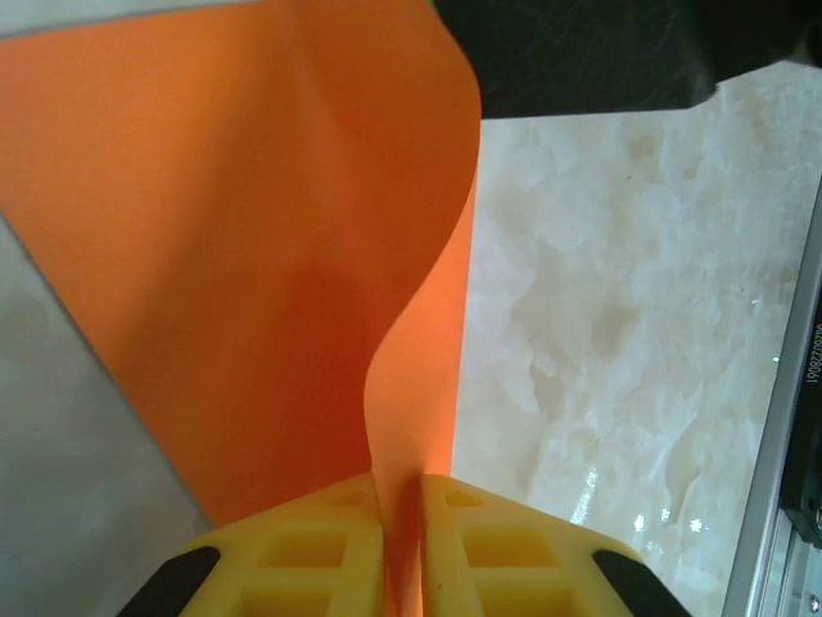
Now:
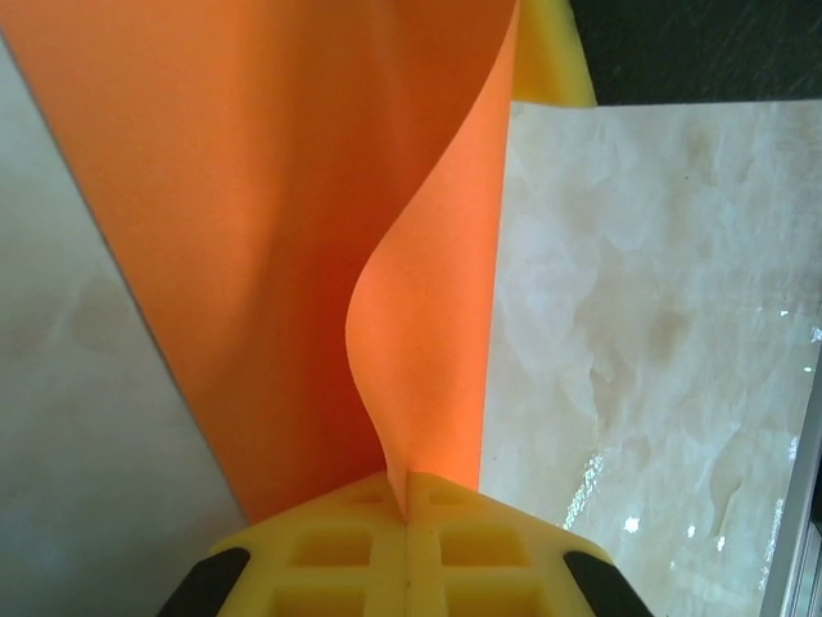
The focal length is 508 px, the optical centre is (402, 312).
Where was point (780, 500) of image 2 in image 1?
[744, 487]
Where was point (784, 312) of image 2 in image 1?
[742, 304]
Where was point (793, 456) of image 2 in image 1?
[757, 444]
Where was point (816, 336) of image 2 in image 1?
[779, 325]
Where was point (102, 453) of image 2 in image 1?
[27, 454]
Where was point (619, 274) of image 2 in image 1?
[559, 273]
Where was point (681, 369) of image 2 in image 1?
[630, 362]
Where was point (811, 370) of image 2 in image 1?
[777, 360]
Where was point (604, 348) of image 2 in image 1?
[544, 345]
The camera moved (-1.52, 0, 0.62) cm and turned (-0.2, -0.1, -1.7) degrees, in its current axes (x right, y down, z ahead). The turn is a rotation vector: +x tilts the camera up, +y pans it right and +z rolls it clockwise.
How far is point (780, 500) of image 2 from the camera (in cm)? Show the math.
Match in image 1: (744, 487)
Lens distortion: small
With the camera's turn undone = (744, 487) rotated by (0.2, 0.1, 1.7) degrees = (740, 495)
Parallax in x = 740 − 780 = -40 px
Pixels from centre = 740 − 402 = 338 px
Depth = (focal length × move right − pixels from centre × move ahead) ÷ parallax = (508 × (-1.52) − 338 × 0.62) ÷ (-40) = (-772.16 − 209.56) ÷ (-40) = -981.72 ÷ (-40) = 24.5 cm
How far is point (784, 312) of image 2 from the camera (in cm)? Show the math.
Match in image 1: (742, 304)
Lens distortion: small
With the camera's turn undone = (742, 304) rotated by (0.2, 0.1, 1.7) degrees = (743, 312)
Parallax in x = 743 − 784 = -41 px
Pixels from centre = 743 − 402 = 341 px
Depth = (focal length × move right − pixels from centre × move ahead) ÷ parallax = (508 × (-1.52) − 341 × 0.62) ÷ (-41) = (-772.16 − 211.42) ÷ (-41) = -983.58 ÷ (-41) = 24.0 cm
